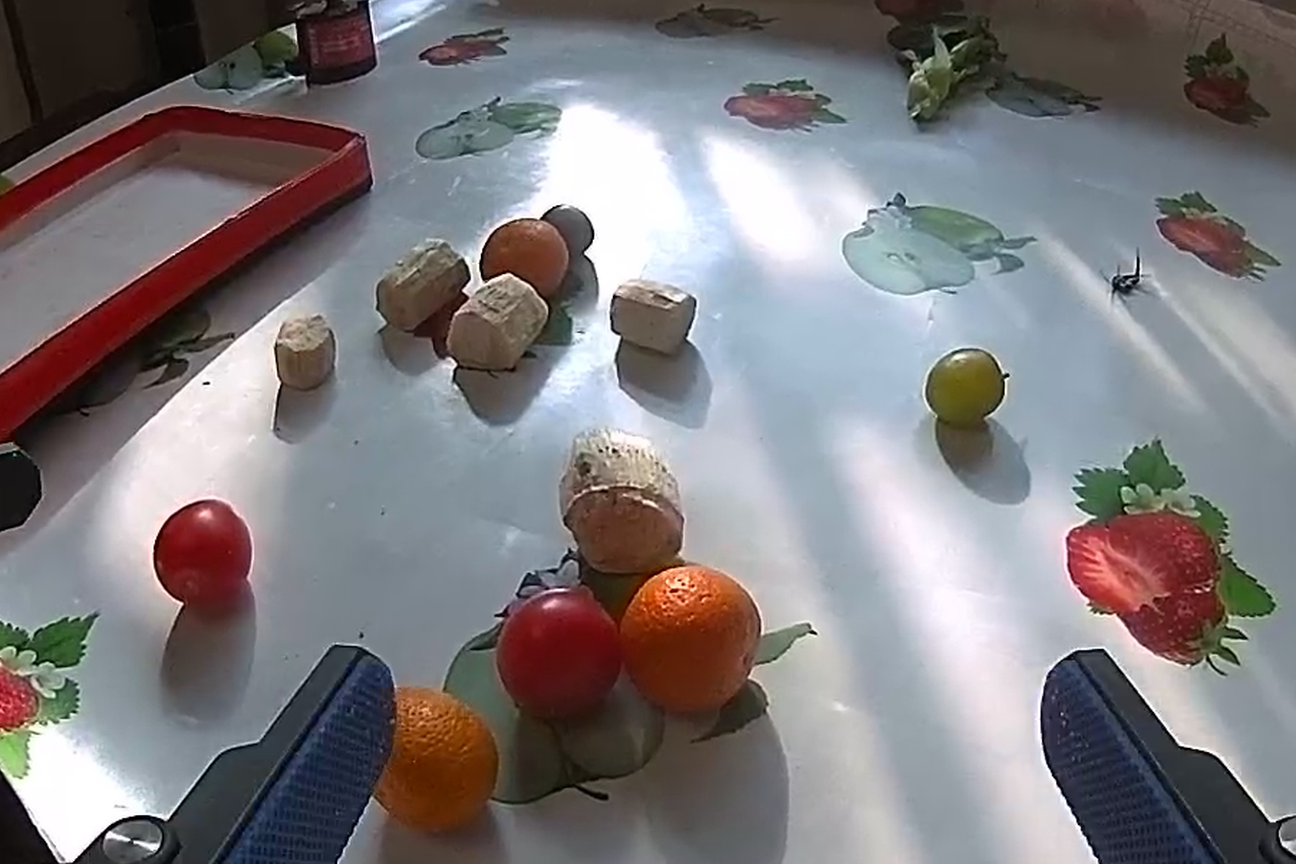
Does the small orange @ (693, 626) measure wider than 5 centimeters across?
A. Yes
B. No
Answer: B
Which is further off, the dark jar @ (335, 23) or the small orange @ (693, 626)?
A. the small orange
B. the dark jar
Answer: B
